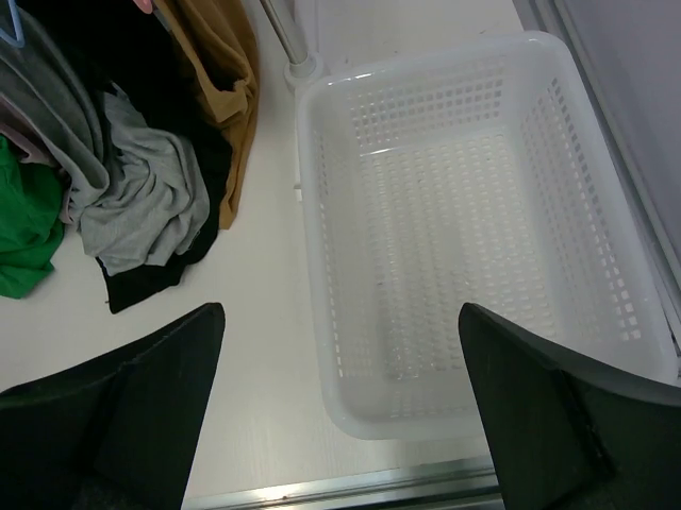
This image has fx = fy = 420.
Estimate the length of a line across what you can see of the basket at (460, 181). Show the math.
True size ≈ 26.8 cm
Edges: (311, 279), (623, 196)
Apparent size = sqrt((623 - 311)^2 + (279 - 196)^2) = 323 px
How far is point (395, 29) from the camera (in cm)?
55.6
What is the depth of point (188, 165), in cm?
51.1
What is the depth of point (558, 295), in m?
0.42
